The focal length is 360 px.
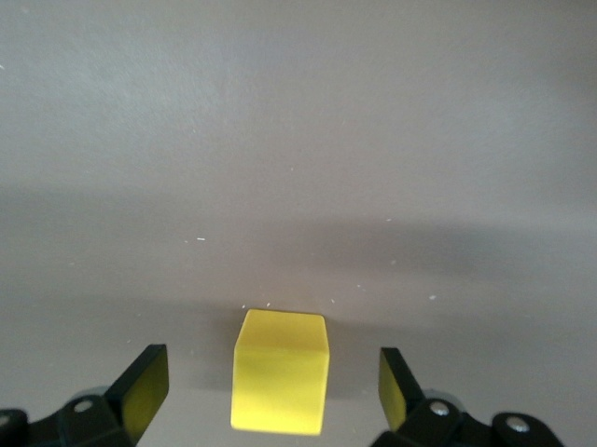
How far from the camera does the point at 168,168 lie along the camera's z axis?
214 millimetres

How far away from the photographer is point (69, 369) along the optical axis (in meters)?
0.237

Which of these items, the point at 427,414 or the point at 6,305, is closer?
the point at 427,414

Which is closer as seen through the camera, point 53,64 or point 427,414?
point 427,414

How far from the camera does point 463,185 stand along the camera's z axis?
0.710 feet

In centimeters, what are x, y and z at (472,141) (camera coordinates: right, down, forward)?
(10.1, -5.0, 21.2)

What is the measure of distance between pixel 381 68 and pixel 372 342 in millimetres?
168

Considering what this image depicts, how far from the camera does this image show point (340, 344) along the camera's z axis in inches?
9.24

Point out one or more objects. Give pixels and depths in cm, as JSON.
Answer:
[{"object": "cube", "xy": [281, 384], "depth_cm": 18.7}]

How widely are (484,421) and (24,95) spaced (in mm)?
356

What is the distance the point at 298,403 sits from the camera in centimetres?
18.9

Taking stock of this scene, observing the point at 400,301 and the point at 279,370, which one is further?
the point at 400,301

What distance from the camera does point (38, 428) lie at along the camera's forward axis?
0.103m

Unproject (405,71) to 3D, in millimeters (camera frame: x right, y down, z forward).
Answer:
(60, -88, 205)

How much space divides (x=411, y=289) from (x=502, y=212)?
0.237ft

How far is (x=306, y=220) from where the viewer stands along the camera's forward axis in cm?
22.0

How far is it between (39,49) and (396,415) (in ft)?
0.841

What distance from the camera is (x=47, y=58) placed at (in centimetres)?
20.3
